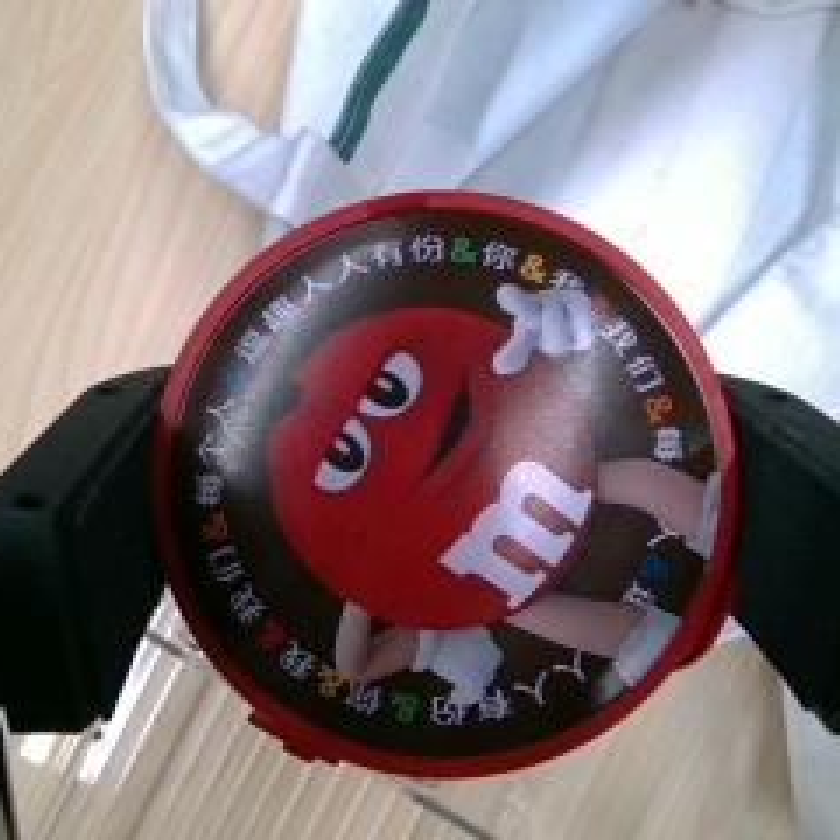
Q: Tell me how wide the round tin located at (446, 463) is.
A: Something like 5.8 centimetres.
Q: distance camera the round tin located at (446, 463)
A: Roughly 7.3 centimetres from the viewpoint.
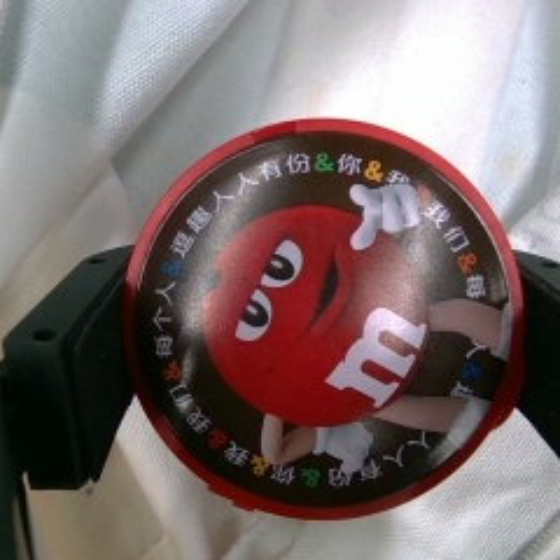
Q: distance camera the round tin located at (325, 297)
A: Roughly 7.2 centimetres from the viewpoint.
